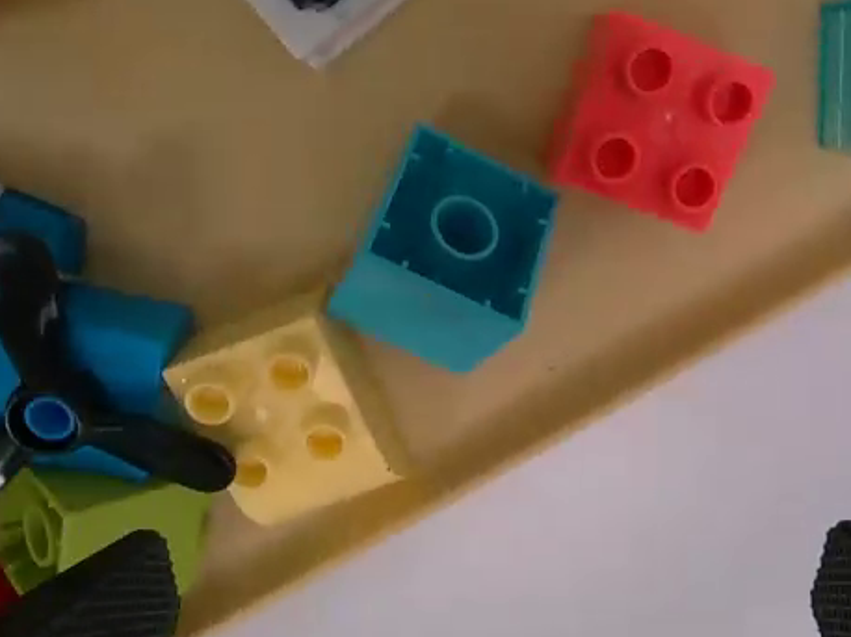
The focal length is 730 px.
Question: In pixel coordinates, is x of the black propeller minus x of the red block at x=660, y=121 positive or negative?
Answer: negative

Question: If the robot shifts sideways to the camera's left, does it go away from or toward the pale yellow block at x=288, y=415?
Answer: toward

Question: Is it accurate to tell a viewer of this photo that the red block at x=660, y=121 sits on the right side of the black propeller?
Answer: yes

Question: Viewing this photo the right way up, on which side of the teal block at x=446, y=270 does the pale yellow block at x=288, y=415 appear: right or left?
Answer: left

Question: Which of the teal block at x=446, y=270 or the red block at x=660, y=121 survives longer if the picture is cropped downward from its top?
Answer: the teal block

